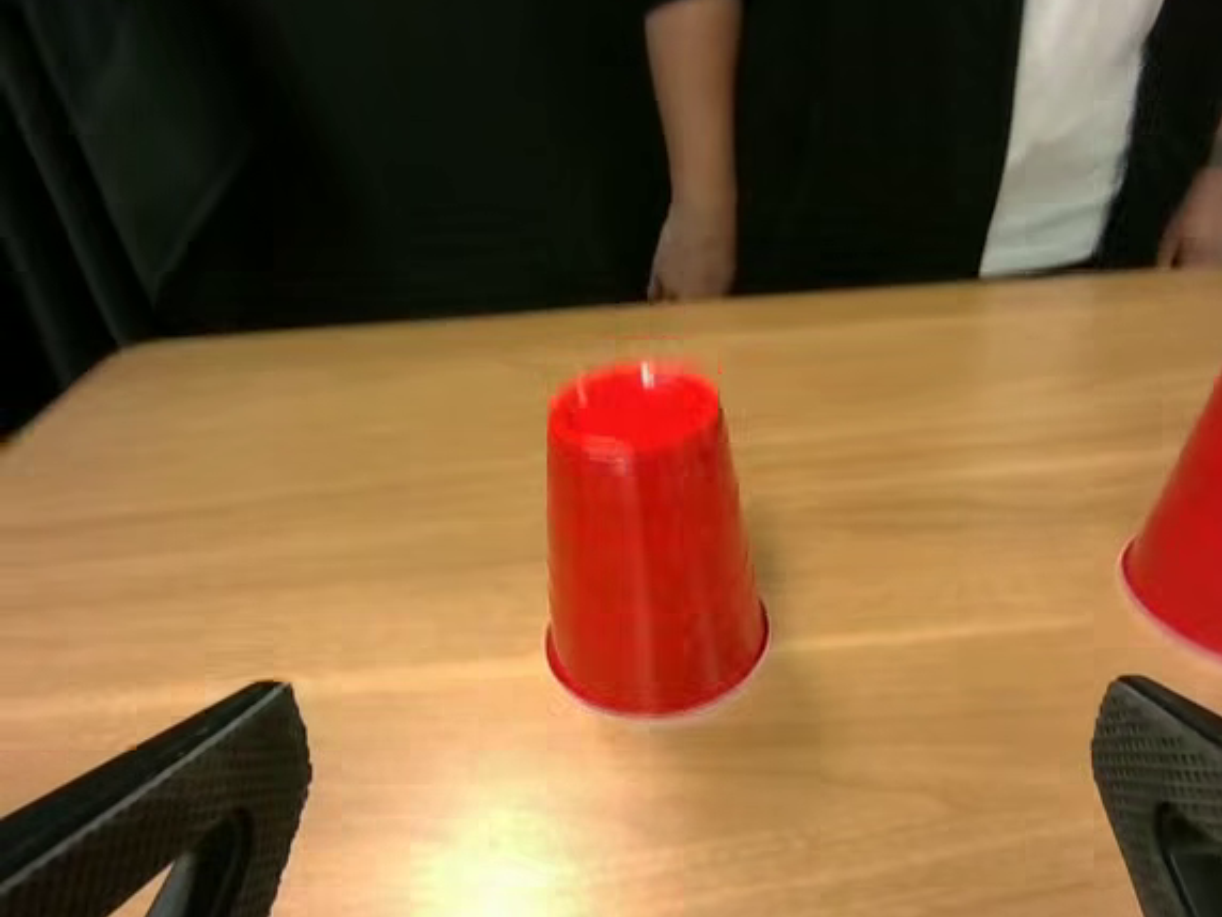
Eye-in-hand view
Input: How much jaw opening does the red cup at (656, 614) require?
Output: 73 mm
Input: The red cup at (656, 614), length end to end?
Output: 134 mm
